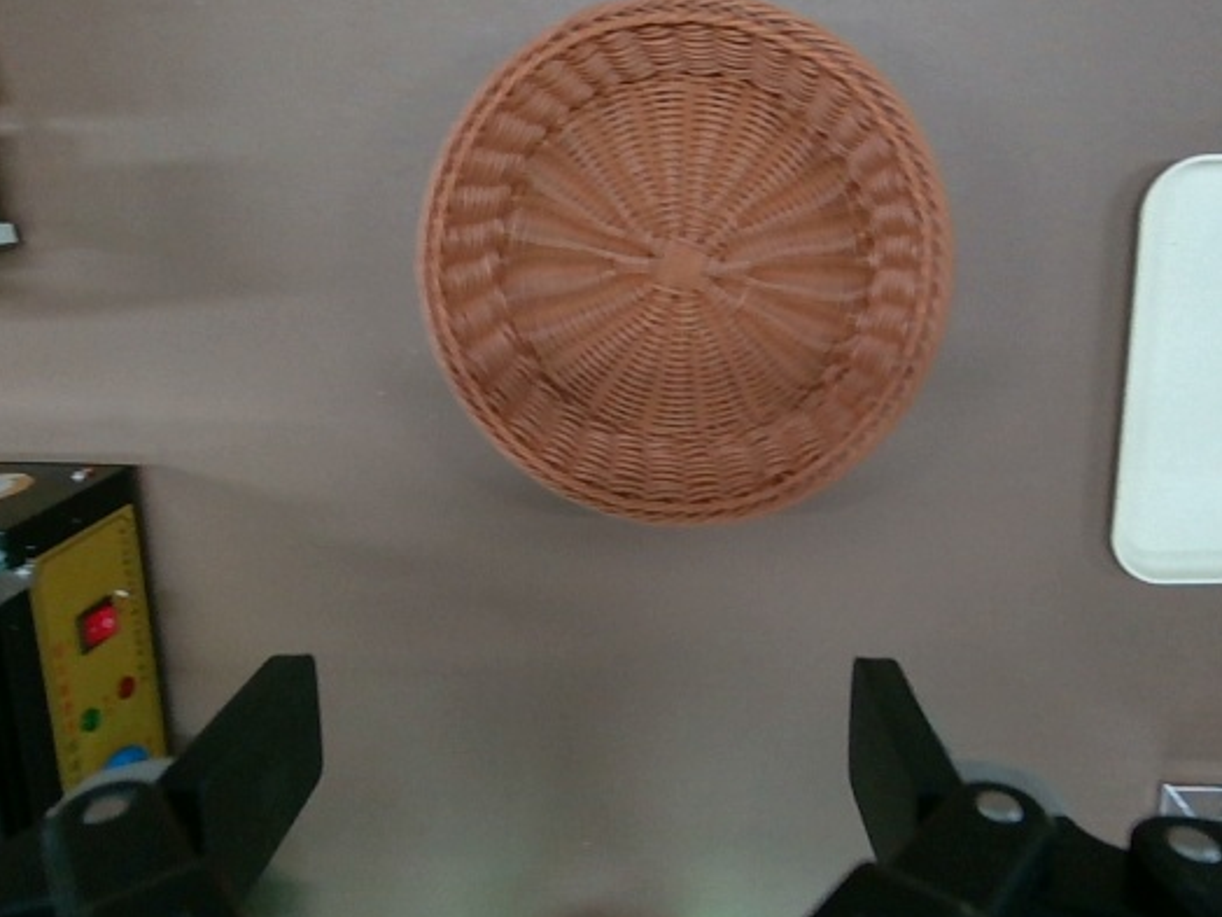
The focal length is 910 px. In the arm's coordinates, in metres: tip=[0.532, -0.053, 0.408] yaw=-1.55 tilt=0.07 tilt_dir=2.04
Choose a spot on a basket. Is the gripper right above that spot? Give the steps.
Basket: at (684, 253)
Spot straight below the gripper: (676, 340)
Offset right in the picture ≈ 0.005 m
Offset up in the picture ≈ 0.053 m
Picture right, in the arm's axes = (cos(yaw), sin(yaw)) = (cos(-1.55), sin(-1.55)) = (0.021, -1.000)
Picture up, in the arm's axes = (-sin(yaw), cos(yaw)) = (1.000, 0.021)
Move = offset right × picture right + offset up × picture up = 0.005 × (0.021, -1.000) + 0.053 × (1.000, 0.021) = (0.053, -0.004) m
Goal = tip + move = (0.532, -0.053) + (0.053, -0.004) = (0.585, -0.057) m
Distance to move = √(0.053² + (-0.004)²) = 0.053 m
Lined up (within 0.02 m)? 0.053 ≥ 0.02, so no
